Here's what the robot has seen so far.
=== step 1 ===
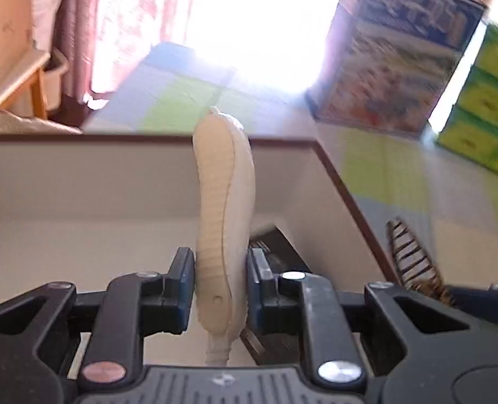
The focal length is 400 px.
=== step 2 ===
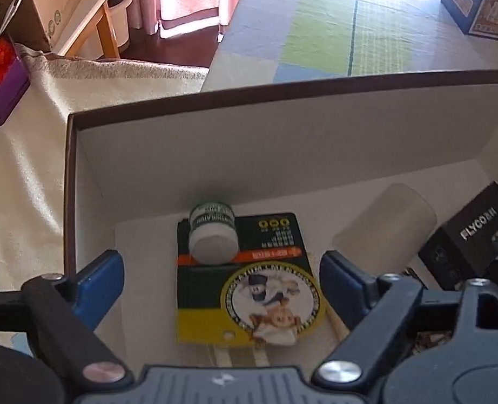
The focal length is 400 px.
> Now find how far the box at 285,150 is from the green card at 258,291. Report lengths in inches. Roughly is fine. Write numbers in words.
four inches
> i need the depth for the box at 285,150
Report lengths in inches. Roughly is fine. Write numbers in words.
ten inches
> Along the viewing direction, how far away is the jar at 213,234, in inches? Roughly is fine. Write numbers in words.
ten inches
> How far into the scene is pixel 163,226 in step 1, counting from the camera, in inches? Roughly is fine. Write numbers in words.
seventeen inches
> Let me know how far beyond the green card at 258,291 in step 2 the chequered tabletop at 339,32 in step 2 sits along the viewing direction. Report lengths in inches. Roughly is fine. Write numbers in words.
seven inches
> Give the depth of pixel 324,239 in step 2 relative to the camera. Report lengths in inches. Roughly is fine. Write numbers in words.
twelve inches
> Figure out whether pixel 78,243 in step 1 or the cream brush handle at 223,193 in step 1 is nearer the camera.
the cream brush handle at 223,193 in step 1
